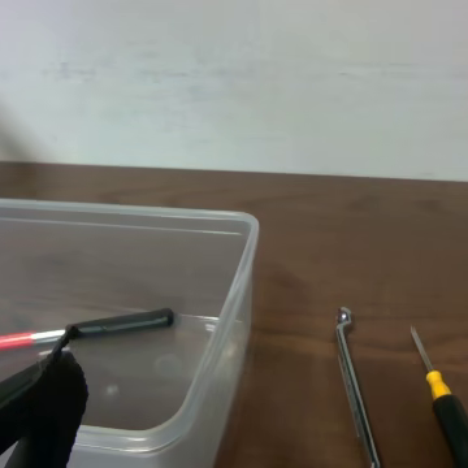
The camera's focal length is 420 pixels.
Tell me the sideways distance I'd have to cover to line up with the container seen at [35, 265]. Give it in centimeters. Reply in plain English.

The left-right offset of the container with respect to the end effector is 20.9 cm left.

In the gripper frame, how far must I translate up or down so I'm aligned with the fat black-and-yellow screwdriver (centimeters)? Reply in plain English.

In end-effector coordinates, the vertical delta from the gripper's pointing axis to the fat black-and-yellow screwdriver is 14.3 cm down.

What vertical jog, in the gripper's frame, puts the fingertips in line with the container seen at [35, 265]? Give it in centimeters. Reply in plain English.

For the arm to point straight at the container seen at [35, 265], its up/down shift in the gripper frame is 10.1 cm down.

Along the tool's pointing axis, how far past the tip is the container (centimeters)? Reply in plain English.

The forward offset of the container from the gripper's fingertips along the approach axis is 23.6 cm.

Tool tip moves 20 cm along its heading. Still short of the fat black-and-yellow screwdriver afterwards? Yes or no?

no

